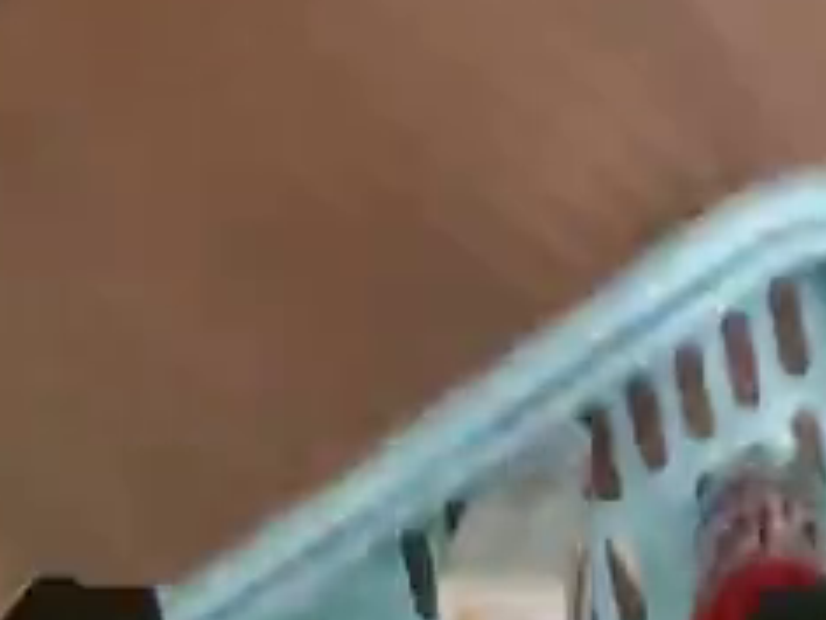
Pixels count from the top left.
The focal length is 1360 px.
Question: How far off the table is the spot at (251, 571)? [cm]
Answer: The spot at (251, 571) is 18.1 centimetres above the table.

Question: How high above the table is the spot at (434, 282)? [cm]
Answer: Relative to the table, the height of the spot at (434, 282) is 0.0 centimetres.

